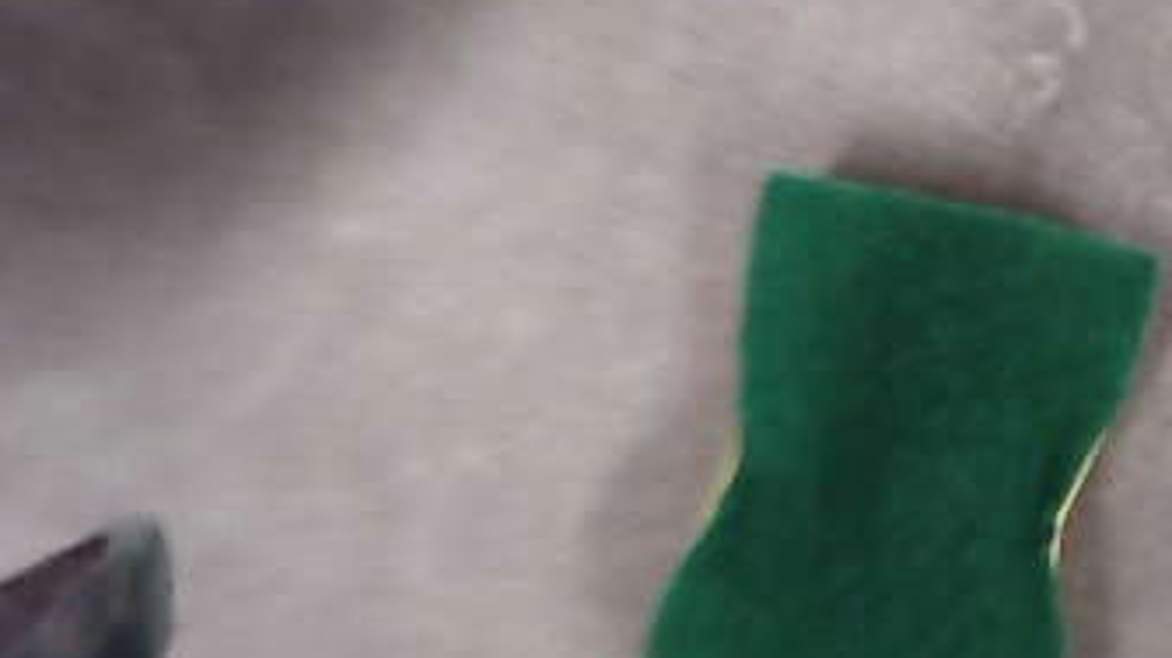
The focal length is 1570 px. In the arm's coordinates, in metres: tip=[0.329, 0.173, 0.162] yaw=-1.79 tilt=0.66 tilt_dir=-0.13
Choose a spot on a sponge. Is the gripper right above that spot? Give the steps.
Sponge: at (855, 642)
Where the gripper would land: (762, 636)
Offset right in the image ≈ 0.015 m
Offset up in the image ≈ -0.001 m
Image right, in the arm's axes = (cos(yaw), sin(yaw)) = (cos(-1.79), sin(-1.79)) = (-0.217, -0.976)
Image up, in the arm's axes = (-sin(yaw), cos(yaw)) = (0.976, -0.217)
Move = offset right × image right + offset up × image up = 0.015 × (-0.217, -0.976) + (-0.001) × (0.976, -0.217) = (-0.004, -0.014) m
New position = tip + move = (0.329, 0.173) + (-0.004, -0.014) = (0.325, 0.159) m
Distance to move = √((-0.004)² + (-0.014)²) = 0.015 m
Lined up (within 0.02 m)? 0.015 < 0.02, so yes
